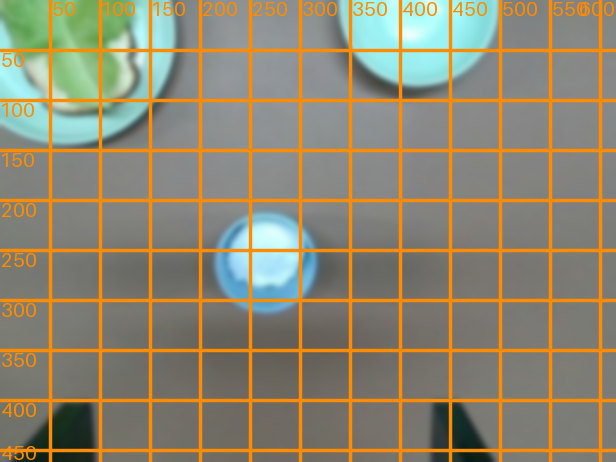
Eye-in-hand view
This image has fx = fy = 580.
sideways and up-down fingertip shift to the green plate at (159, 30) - left: 12 cm, up: 18 cm
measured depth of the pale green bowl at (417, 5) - 52 cm
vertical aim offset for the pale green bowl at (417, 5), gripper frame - up: 21 cm
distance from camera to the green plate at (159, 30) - 52 cm
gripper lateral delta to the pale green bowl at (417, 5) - right: 12 cm
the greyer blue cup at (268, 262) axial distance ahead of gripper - 34 cm
